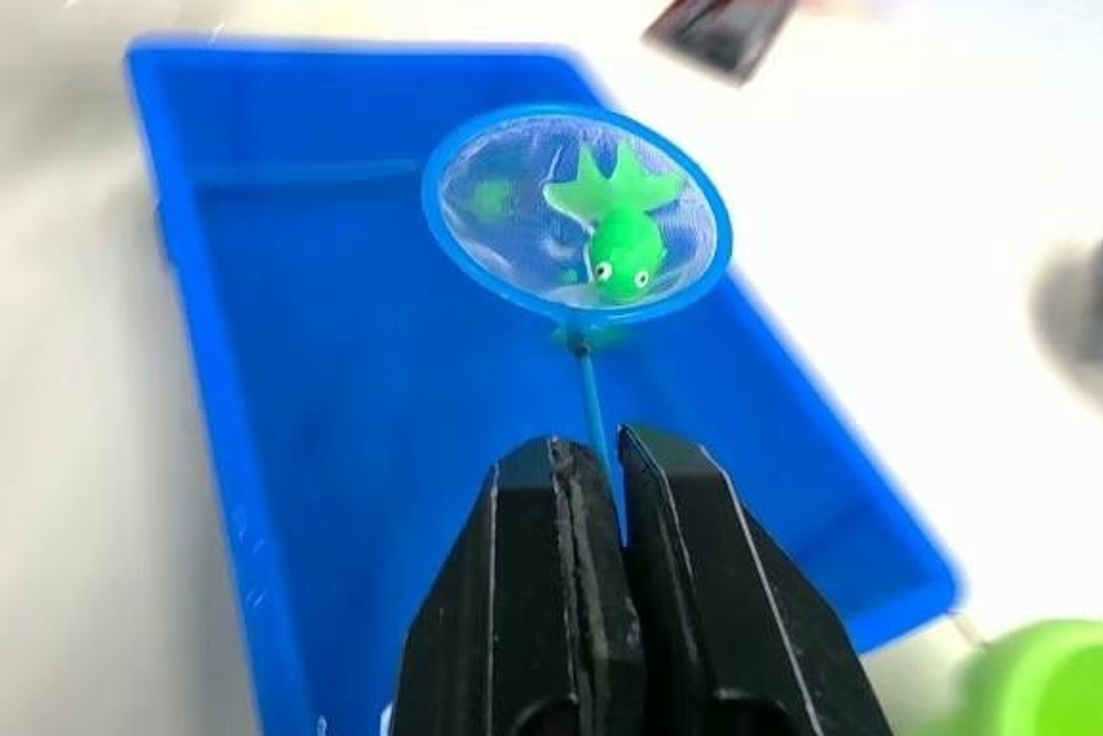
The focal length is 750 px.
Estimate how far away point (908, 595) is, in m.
0.207
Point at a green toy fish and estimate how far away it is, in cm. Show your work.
Location: (624, 251)
Endpoints: (549, 183), (663, 245)
Apparent span = sqrt((663 - 549)**2 + (245 - 183)**2) = 130 px
True span ~ 3.3 cm
Depth = focal length * true span / apparent span = 750 * 3.3 / 130 = 19.0 cm
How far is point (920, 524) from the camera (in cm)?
21.9
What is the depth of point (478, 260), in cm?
17.1
